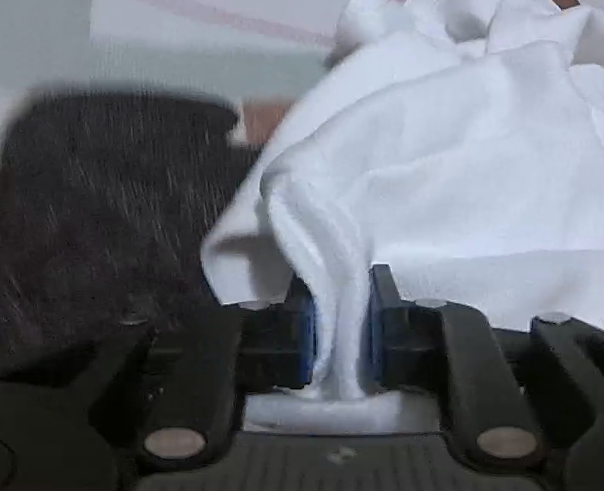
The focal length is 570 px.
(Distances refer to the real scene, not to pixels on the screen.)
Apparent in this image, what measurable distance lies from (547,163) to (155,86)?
0.15m

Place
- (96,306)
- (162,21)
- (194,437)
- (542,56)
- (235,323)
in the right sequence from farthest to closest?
(162,21) → (542,56) → (96,306) → (235,323) → (194,437)

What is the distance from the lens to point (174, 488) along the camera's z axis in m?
0.06

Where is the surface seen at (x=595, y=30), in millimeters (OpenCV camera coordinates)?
(136, -96, 225)

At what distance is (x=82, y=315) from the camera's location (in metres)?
0.17

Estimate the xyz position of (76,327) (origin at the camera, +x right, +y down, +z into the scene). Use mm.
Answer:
(-70, 27, 167)

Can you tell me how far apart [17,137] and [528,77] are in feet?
0.62

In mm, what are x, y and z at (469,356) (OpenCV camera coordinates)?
(26, 18, 85)

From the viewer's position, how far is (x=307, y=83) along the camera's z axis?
240 millimetres

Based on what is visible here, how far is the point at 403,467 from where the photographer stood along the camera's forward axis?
0.06 metres

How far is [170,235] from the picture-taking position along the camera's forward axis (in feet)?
0.63

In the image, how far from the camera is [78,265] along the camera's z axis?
0.18 meters

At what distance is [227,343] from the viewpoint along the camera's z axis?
9.1 centimetres

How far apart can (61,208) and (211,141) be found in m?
0.06

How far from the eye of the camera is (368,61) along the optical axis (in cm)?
19.4

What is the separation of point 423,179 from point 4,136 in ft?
0.48

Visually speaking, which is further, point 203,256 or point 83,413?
point 203,256

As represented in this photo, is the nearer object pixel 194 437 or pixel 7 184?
pixel 194 437

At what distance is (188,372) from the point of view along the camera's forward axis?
0.08 m

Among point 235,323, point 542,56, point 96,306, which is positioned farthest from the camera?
point 542,56

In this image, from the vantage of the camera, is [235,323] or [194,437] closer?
[194,437]

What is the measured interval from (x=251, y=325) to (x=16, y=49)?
171mm

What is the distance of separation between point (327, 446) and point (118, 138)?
16.4 centimetres
